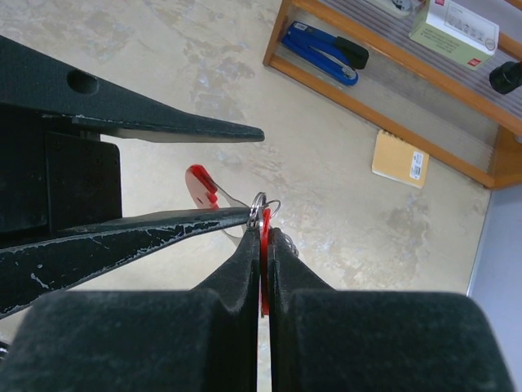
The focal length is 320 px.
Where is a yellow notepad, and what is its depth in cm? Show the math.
Pixel: (400, 161)
Edge pixels: (374, 150), (427, 168)
Size in pixels = sqrt((427 - 374)^2 + (168 - 150)^2) = 56 px
Real size: about 10.5 cm
Depth = focal length * real size / size in pixels = 320 * 10.5 / 56 = 60.0 cm
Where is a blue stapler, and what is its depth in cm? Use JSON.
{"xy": [334, 55], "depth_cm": 54.9}
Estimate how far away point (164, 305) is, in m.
0.034
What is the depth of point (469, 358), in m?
0.030
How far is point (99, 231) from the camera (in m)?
0.114
